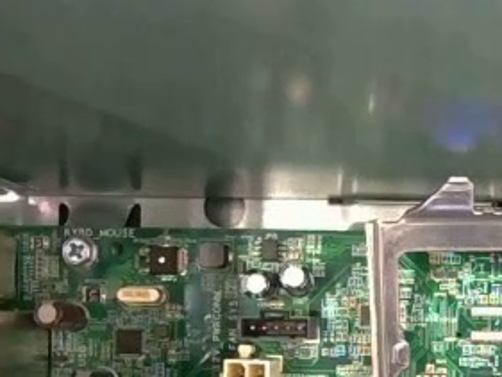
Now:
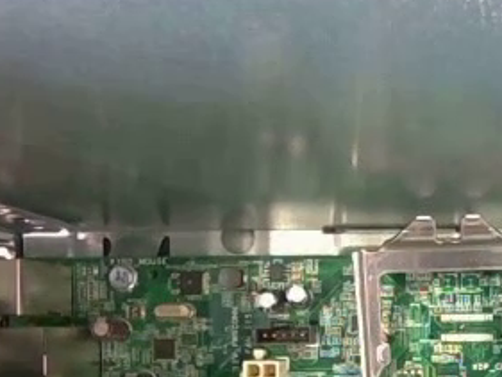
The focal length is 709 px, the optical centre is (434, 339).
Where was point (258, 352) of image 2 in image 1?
[244, 349]
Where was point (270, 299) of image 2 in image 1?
[261, 283]
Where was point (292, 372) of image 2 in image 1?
[286, 374]
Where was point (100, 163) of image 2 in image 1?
[11, 71]
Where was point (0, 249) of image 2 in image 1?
out of view
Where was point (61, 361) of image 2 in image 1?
out of view
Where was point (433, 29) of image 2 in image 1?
out of view
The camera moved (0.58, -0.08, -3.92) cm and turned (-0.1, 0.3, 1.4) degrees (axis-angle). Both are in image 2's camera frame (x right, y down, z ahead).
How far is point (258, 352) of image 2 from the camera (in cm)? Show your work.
Same point in image 1: (244, 349)
Lens distortion: small
Without the rotation = (244, 349) rotated by (0.1, -0.3, -1.4) degrees = (240, 352)
Parallax in x = 240 - 258 = -18 px
Pixels from centre = 240 - 434 = -194 px
Depth = (focal length * move right - pixels from centre * move ahead) / parallax = (709 * 0.58 - (-194) * (-3.92)) / (-18) = (411.22 - 760.48) / (-18) = -349.26 / (-18) = 19.4 cm
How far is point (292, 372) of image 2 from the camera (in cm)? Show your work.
Same point in image 1: (286, 374)
Lens distortion: small
Without the rotation = (286, 374) rotated by (0.1, -0.3, -1.4) degrees = (283, 376)
Parallax in x = 283 - 292 = -9 px, too small to triangulate
Depth: about 20.3 cm
